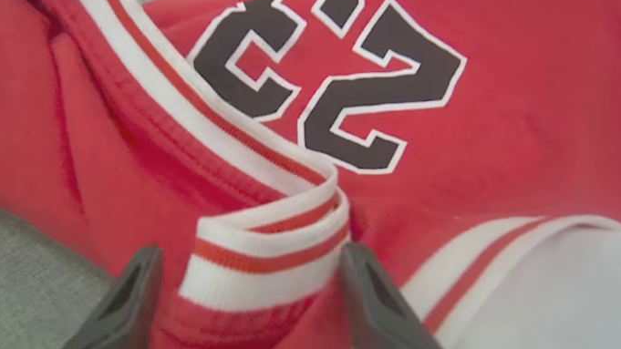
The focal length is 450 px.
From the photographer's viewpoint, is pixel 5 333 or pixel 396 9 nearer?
pixel 5 333

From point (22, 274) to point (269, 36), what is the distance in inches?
4.98

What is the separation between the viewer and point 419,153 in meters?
0.172

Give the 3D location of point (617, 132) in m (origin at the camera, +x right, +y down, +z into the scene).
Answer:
(0.120, -0.015, 0.191)

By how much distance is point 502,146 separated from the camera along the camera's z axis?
17.7cm

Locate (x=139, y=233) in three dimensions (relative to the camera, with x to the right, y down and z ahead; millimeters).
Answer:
(-49, 17, 122)

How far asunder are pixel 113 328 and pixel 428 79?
160mm

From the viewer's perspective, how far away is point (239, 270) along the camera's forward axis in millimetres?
94

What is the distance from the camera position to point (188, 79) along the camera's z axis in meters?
0.145

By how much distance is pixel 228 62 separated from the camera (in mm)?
176

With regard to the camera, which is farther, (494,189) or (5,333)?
(494,189)

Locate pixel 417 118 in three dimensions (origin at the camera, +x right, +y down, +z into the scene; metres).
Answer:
(0.040, -0.021, 0.182)

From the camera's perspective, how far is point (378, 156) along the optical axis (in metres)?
0.168

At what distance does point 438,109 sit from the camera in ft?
0.612

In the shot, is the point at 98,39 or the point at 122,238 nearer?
the point at 122,238

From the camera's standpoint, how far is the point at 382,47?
0.643 feet

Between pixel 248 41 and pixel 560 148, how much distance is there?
12.3cm

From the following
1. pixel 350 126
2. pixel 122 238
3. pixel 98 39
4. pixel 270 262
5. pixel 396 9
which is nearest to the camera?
pixel 270 262

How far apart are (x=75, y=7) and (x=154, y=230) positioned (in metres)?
0.086

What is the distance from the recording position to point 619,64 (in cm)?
21.2

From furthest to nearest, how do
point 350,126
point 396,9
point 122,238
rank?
point 396,9 > point 350,126 > point 122,238

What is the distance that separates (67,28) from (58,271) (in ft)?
0.285

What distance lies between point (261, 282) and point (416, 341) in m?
0.036
